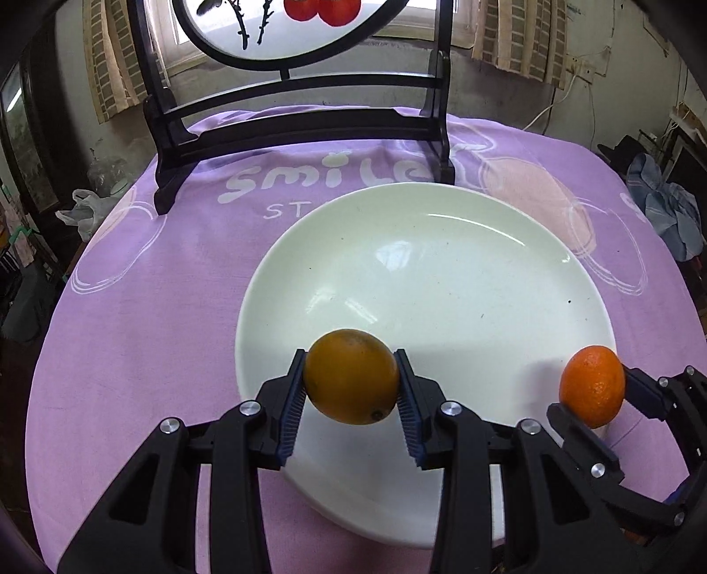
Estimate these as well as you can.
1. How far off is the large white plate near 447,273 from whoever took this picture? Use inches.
The camera is 7.6 inches from the large white plate near 447,273.
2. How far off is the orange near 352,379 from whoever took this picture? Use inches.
The camera is 3.6 inches from the orange near 352,379.
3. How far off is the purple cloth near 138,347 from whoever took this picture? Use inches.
The camera is 6.5 inches from the purple cloth near 138,347.
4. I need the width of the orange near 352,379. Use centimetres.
About 3.6 centimetres, judging by the image.
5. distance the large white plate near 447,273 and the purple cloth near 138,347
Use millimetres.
It's about 248 millimetres.
